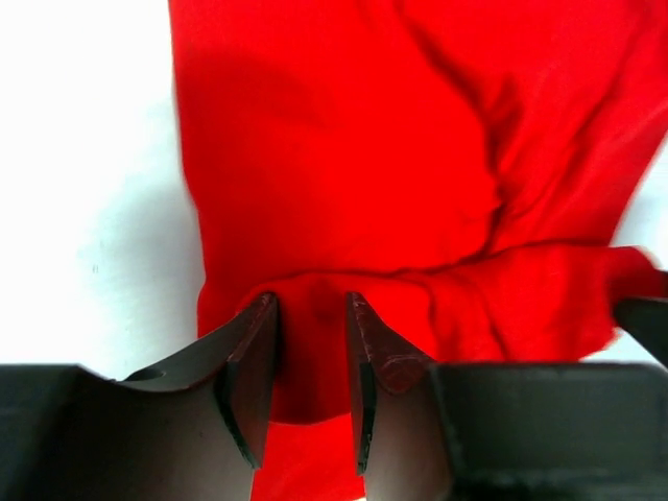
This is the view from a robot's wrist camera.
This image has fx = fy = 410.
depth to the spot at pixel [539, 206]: 8 in.
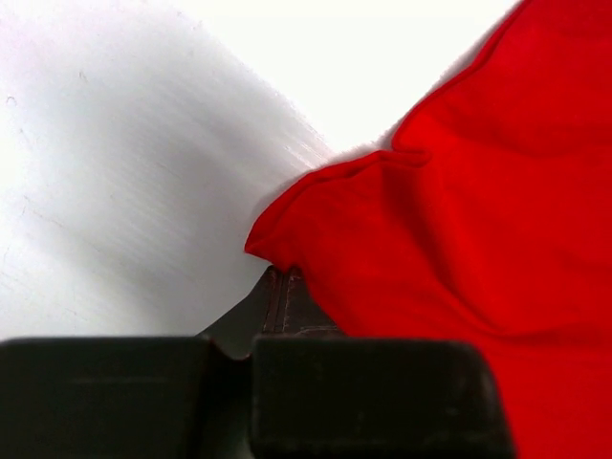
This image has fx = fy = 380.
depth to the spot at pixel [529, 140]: 5 in.
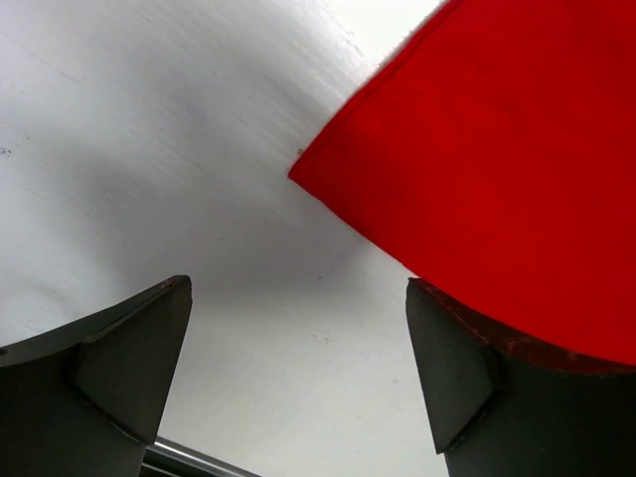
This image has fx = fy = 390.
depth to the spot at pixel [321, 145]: 6 in.
